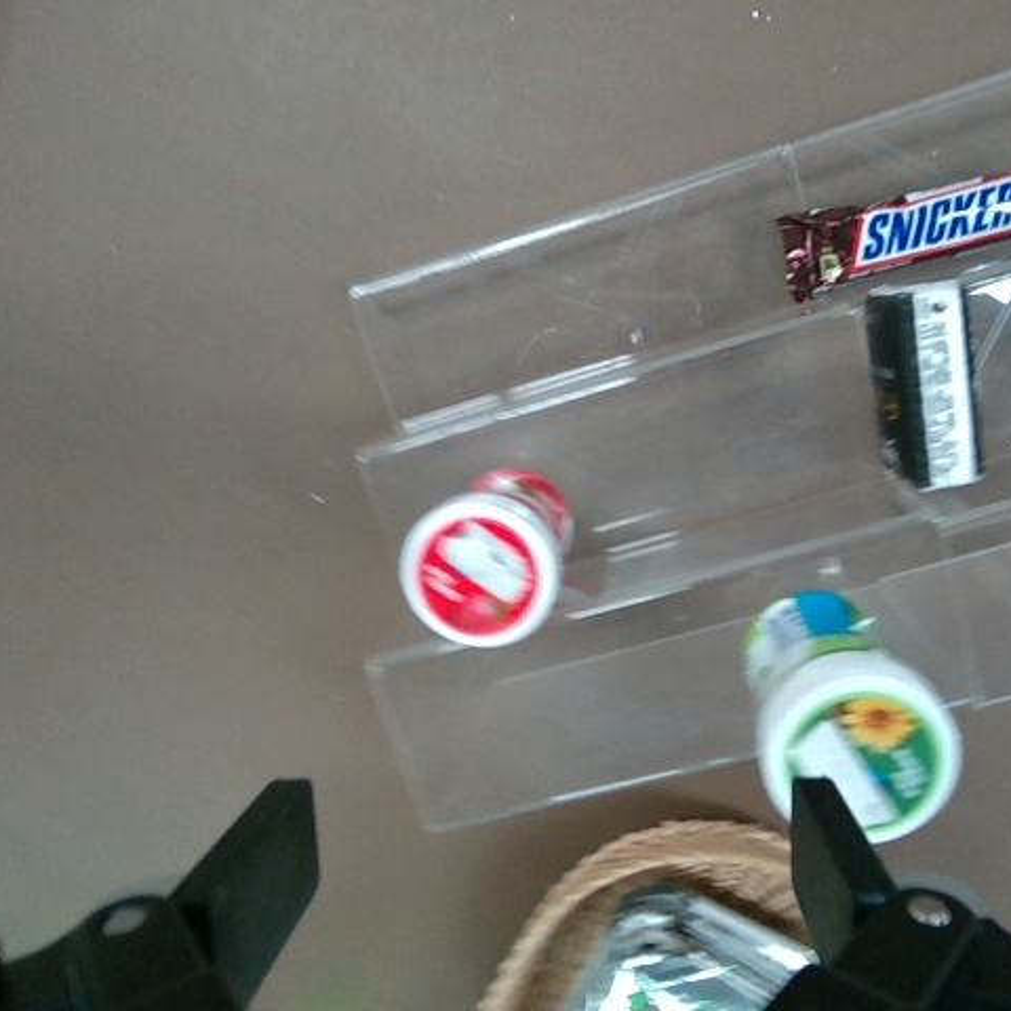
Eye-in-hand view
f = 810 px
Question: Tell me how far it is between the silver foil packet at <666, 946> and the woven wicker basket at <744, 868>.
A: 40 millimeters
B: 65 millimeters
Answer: B

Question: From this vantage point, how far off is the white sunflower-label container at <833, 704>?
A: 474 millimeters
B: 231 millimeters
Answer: B

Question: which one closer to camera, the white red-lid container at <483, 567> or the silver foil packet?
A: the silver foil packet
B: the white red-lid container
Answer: B

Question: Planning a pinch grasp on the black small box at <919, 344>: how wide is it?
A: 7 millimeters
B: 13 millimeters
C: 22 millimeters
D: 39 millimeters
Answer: D

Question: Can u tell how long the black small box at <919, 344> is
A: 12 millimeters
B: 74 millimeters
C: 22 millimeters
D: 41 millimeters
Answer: B

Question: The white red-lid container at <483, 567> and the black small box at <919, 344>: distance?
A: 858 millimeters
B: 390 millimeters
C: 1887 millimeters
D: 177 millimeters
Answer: D

